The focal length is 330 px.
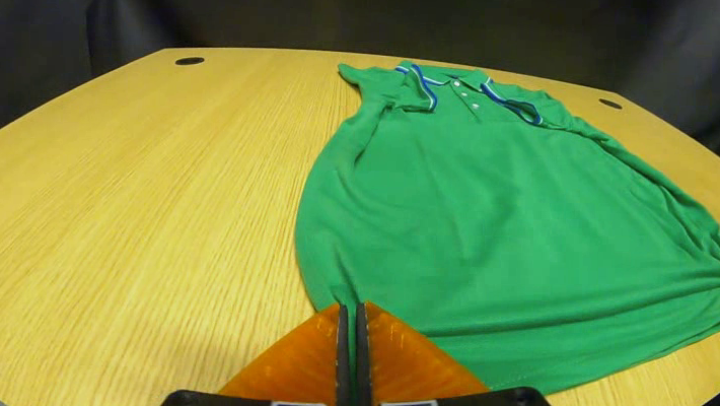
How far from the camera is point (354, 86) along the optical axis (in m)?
0.36

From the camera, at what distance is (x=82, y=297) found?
116 mm

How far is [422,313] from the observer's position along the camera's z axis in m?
0.14

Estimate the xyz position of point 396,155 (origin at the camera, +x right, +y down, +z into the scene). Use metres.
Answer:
(0.027, -0.040, 0.242)

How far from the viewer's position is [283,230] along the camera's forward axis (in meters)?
0.18

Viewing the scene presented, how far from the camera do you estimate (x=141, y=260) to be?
145mm

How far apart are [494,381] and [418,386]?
0.05 meters

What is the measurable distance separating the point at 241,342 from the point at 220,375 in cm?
2.0

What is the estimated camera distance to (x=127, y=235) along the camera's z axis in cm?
15.5

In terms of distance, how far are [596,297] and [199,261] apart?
222 mm

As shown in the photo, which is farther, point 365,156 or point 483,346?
point 365,156

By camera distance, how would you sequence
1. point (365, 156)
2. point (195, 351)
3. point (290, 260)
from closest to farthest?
point (195, 351)
point (290, 260)
point (365, 156)

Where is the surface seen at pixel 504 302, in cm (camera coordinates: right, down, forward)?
(7.3, 5.9, 14.6)

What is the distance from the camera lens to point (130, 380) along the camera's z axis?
94 mm

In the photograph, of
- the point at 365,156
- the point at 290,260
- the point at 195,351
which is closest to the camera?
the point at 195,351

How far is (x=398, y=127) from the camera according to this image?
0.902ft

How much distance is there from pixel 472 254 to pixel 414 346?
3.16 inches

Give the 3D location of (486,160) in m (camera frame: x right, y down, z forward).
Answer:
(0.101, -0.036, 0.244)

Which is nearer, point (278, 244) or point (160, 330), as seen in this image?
point (160, 330)

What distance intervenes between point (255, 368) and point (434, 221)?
0.14m

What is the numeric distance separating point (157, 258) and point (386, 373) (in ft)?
0.43

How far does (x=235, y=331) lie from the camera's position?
12.7 cm

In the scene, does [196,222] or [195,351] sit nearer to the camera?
[195,351]
